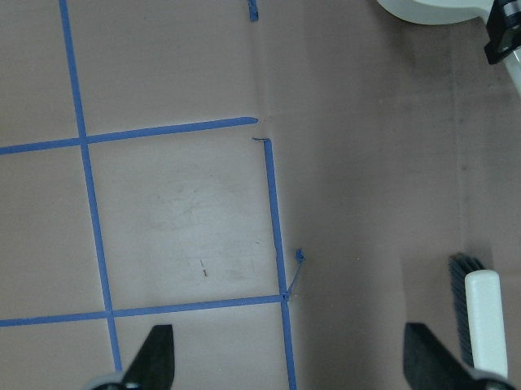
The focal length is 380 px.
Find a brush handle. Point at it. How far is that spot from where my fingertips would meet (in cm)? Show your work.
Where the fingertips would meet: at (291, 331), depth ≈ 16.0 cm
Brush handle: at (482, 283), depth ≈ 43.7 cm
Ahead = object depth - fingertip depth = 43.7 - 16.0 = 27.7 cm
Right of the fingertips ≈ 24.3 cm
Down from the fingertips ≈ 4.4 cm
Straight-line distance = √(ahead² + right² + down²) = √(27.7² + 24.3² + 4.4²) = 37.1 cm
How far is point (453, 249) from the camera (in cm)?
49.1
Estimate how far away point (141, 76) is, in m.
0.489
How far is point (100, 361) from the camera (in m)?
0.528
